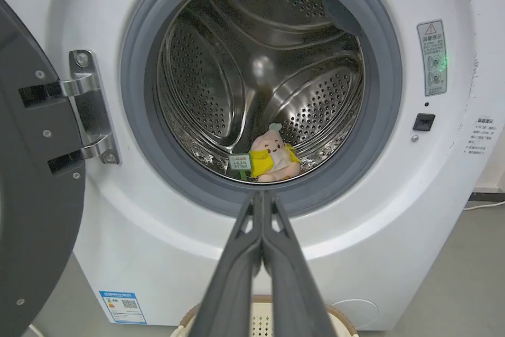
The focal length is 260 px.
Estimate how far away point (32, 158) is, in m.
0.257
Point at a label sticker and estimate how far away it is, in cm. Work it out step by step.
Location: (431, 32)
Edge pixels: (429, 21), (438, 93)
Apparent span = √((438 - 429)² + (93 - 21)²) = 73 px
Physical span ≈ 8.1 cm
Distance = focal length · physical span / apparent span = 260 · 8.1 / 73 = 28.8 cm
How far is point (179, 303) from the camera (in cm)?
50.1
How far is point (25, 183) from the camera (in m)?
0.256
